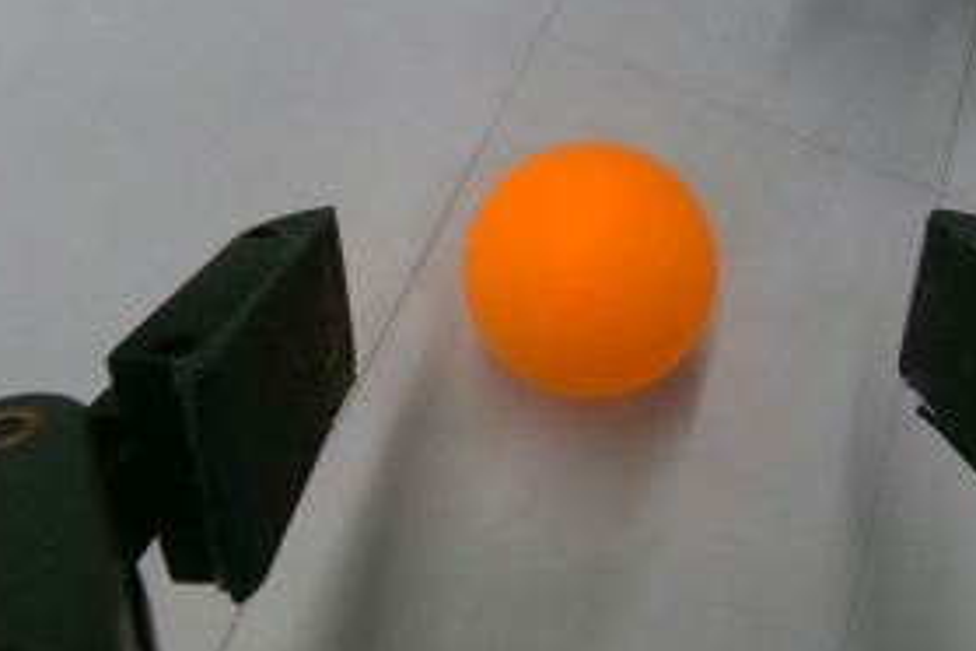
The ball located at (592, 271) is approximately 3.7 centimeters in width.
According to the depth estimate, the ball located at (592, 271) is 10.4 centimeters from the camera.
